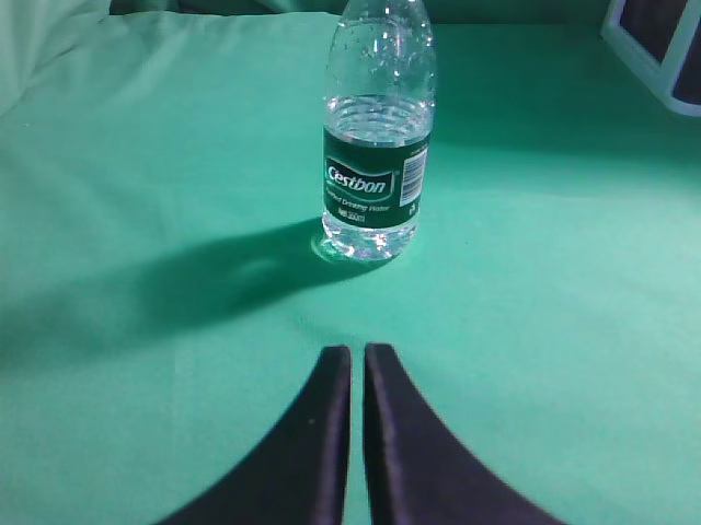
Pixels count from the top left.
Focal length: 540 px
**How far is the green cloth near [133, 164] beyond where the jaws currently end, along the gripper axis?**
The green cloth near [133, 164] is 31.1 centimeters ahead.

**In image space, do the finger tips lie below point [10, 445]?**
No.

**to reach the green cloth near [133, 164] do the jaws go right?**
no

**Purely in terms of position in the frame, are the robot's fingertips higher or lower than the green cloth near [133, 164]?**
The robot's fingertips are lower in the frame.

